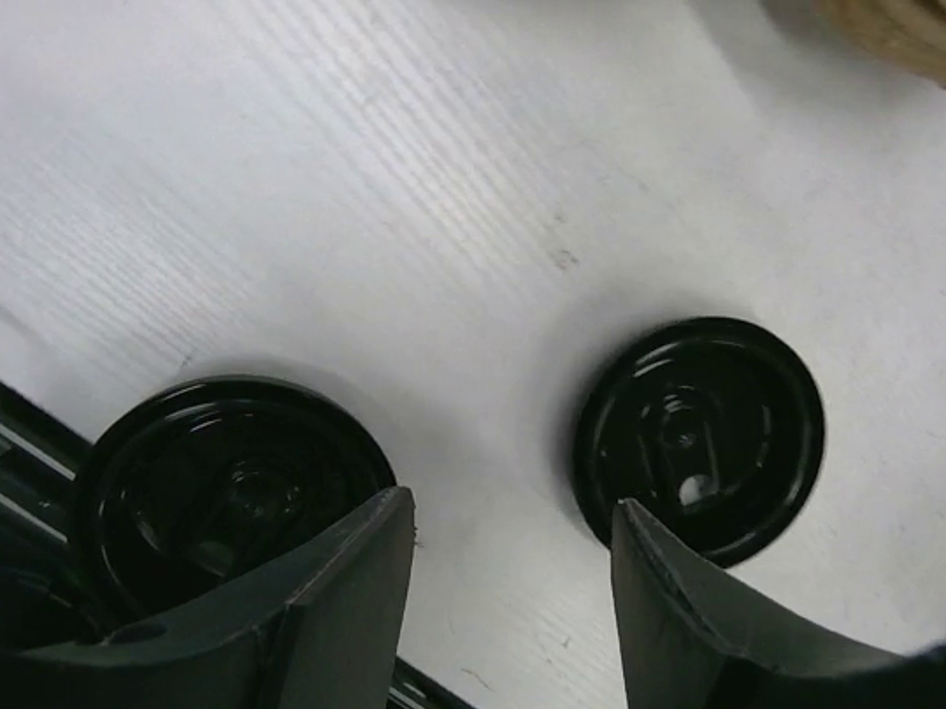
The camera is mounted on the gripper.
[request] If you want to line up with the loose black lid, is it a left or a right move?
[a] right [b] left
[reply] a
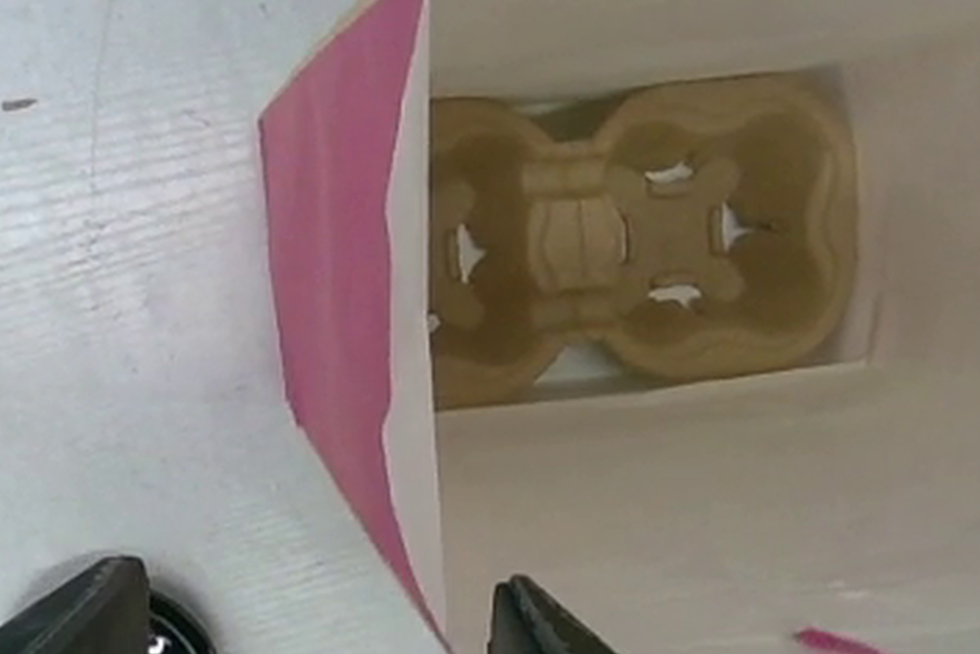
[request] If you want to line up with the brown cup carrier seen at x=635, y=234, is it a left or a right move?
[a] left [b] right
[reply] b
